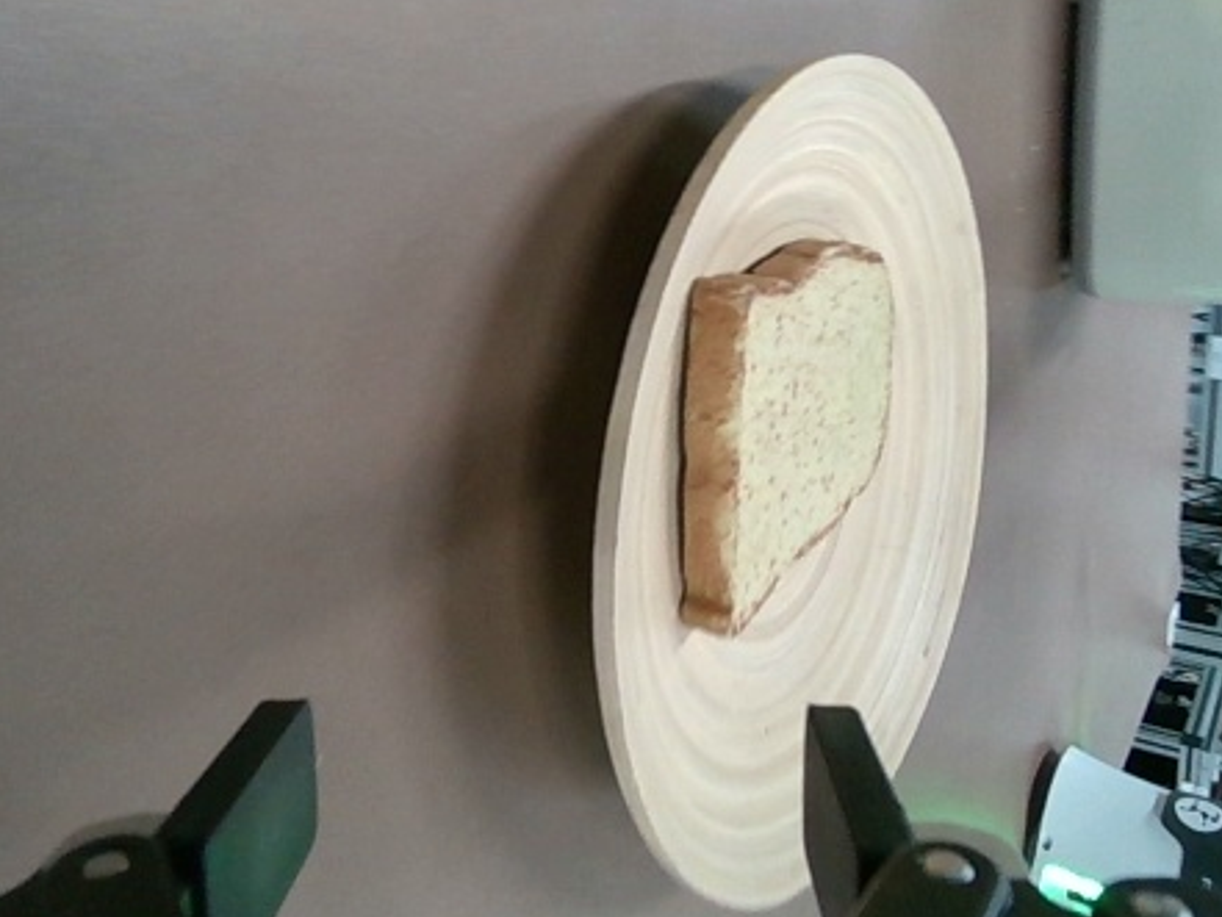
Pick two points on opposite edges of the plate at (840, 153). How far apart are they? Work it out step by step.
Real span ≈ 28.2 cm
Opposite edges: (725, 903), (855, 57)
Span in the image = √((855 - 725)² + (903 - 57)²) = 856 px
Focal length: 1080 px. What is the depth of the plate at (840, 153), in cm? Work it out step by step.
Distance = focal length × real span / span in the image = 1080 × 28.2 / 856 = 35.6 cm
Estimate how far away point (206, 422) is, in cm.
22.7
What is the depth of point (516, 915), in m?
0.331
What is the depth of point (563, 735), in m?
0.343
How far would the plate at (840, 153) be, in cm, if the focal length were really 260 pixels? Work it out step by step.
Distance = focal length × real span / span in the image = 260 × 28.2 / 856 = 8.6 cm
